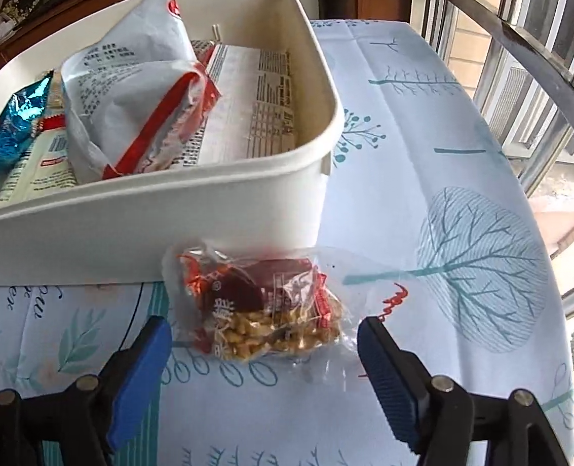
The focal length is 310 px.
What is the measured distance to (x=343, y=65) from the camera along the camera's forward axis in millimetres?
239

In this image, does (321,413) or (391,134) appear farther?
(391,134)

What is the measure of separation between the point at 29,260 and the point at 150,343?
9.1 cm

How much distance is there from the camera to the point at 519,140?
0.781 meters

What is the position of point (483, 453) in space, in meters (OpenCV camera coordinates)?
(0.096, 0.102, 0.096)

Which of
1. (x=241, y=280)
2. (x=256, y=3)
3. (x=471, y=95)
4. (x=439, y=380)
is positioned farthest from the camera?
(x=471, y=95)

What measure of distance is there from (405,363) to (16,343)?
0.221 m

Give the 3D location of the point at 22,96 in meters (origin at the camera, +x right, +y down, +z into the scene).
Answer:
(-0.146, -0.079, 0.113)

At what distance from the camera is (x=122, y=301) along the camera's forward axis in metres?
0.148

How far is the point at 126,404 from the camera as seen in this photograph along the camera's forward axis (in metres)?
0.067

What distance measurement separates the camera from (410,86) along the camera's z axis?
0.219m

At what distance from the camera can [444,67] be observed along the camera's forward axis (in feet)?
0.773

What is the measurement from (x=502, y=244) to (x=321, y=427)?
0.450ft

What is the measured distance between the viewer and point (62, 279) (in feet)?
0.467

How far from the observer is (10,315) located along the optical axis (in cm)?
14.5

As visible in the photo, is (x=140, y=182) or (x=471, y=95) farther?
(x=471, y=95)

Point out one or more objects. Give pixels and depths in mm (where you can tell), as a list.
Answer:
- white plastic bin [142,213]: 84 mm
- metal rail [567,91]
